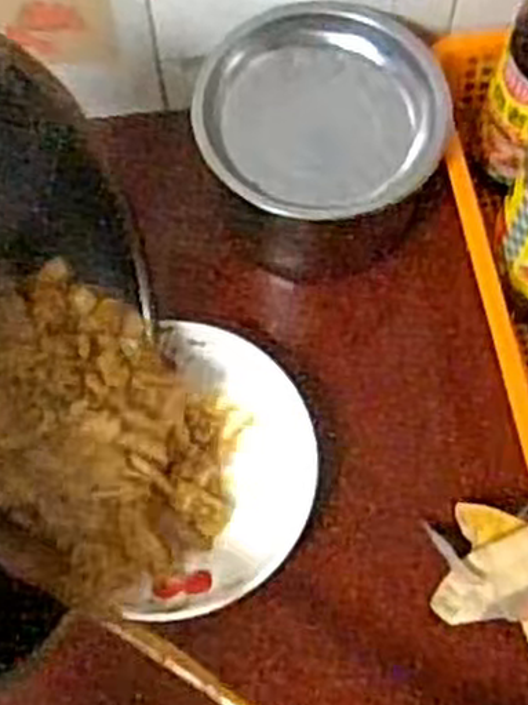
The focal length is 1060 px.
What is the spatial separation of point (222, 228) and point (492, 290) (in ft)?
0.676

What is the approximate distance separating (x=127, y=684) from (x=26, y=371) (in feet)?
0.618

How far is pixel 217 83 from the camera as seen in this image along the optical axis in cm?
64.3

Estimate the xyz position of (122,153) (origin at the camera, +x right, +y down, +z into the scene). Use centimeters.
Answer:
(-9.7, -13.5, 72.2)

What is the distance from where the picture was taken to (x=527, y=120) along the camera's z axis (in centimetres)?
62.9

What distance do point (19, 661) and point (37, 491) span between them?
0.101 metres

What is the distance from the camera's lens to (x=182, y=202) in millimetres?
732

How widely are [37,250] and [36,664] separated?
23.7 centimetres

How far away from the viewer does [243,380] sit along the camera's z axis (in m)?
0.669

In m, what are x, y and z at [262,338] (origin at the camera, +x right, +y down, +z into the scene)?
(-0.001, -0.010, 0.742)

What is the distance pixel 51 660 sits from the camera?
612 mm

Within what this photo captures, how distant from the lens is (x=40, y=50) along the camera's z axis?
27.12 inches

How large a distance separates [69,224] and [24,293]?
4.8 centimetres

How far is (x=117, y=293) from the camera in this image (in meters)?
0.629

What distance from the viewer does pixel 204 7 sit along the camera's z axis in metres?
0.675

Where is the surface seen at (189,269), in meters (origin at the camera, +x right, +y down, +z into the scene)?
(-0.052, -0.058, 0.740)

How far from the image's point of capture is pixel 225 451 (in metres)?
0.664

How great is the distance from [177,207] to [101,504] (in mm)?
237
